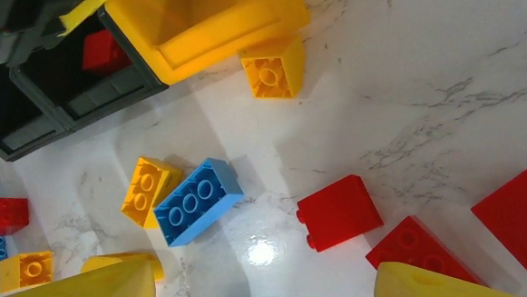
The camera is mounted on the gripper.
To place the red lego @ column 340, row 212 at the yellow lego @ column 22, row 271, the robot would have to move it horizontally to the left in the image.
If the robot picked up the blue lego @ column 209, row 193, it would carry it to the red lego @ column 340, row 212 by moving it to the right in the frame.
the depth move for the yellow lego @ column 22, row 271 to reach the red lego @ column 340, row 212, relative to the camera, is closer
